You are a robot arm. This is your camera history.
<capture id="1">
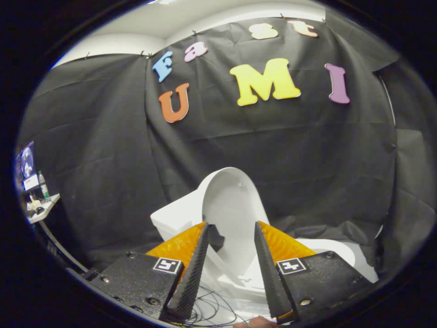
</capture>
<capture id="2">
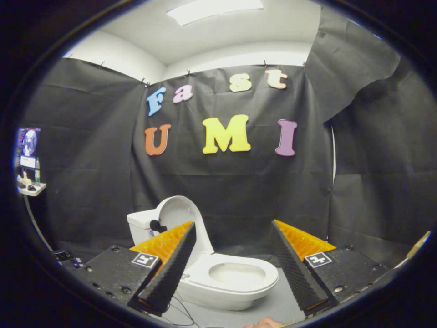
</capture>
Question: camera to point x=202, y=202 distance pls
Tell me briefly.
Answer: Looks like 1.23 m.

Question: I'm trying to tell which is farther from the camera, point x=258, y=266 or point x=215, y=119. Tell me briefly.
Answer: Point x=215, y=119, I'd say.

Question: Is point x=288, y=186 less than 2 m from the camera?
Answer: yes

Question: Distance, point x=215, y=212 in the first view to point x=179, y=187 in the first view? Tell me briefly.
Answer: Roughly 1.03 m.

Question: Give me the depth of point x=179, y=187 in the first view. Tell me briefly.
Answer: Maybe 1.37 m.

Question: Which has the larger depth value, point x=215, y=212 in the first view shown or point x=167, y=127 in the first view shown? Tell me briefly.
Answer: Point x=167, y=127 in the first view shown.

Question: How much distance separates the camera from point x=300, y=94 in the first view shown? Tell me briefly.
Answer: I'd estimate 0.68 m.

